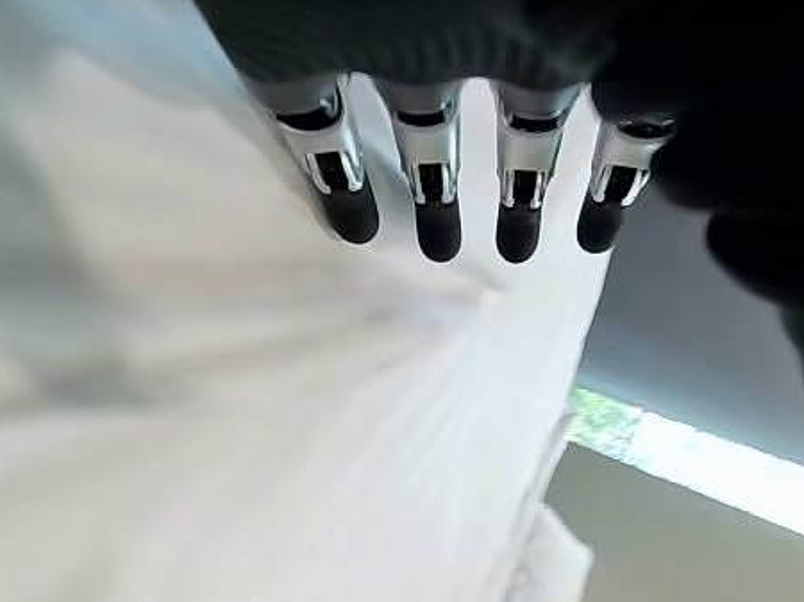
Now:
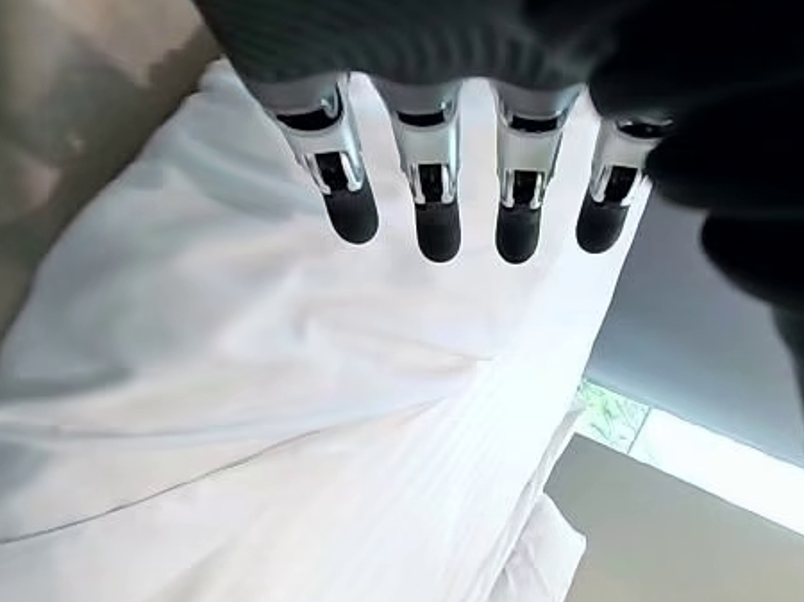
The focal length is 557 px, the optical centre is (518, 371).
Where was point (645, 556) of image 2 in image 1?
[658, 566]
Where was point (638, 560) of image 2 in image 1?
[650, 570]
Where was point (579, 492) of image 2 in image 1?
[581, 502]
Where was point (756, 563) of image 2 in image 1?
[774, 567]
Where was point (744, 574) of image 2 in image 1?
[762, 579]
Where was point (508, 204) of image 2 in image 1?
on the gripper
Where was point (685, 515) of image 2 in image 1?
[695, 519]
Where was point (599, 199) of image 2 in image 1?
on the gripper
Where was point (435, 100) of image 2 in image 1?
on the gripper
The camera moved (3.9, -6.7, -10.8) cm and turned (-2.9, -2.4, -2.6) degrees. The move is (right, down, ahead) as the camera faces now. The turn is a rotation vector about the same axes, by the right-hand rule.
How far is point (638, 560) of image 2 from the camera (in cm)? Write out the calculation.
In image 1: (650, 570)
Lens distortion: small
Corrected for the turn = (650, 570) rotated by (2.9, 2.4, 2.6) degrees = (664, 547)
Shift in x = 664 - 638 = 26 px
Pixels from centre = 664 - 518 = 146 px
Depth = (focal length · move right - pixels from centre · move ahead) / shift = (557 · 3.9 - 146 · (-10.8)) / 26 = (2172.3 - (-1576.8)) / 26 = 3749.1 / 26 = 144.2 cm
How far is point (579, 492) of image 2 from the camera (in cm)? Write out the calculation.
In image 1: (581, 502)
Lens distortion: small
Corrected for the turn = (581, 502) rotated by (2.9, 2.4, 2.6) degrees = (599, 476)
Shift in x = 599 - 579 = 20 px
Pixels from centre = 599 - 518 = 81 px
Depth = (focal length · move right - pixels from centre · move ahead) / shift = (557 · 3.9 - 81 · (-10.8)) / 20 = (2172.3 - (-874.8)) / 20 = 3047.1 / 20 = 152.4 cm
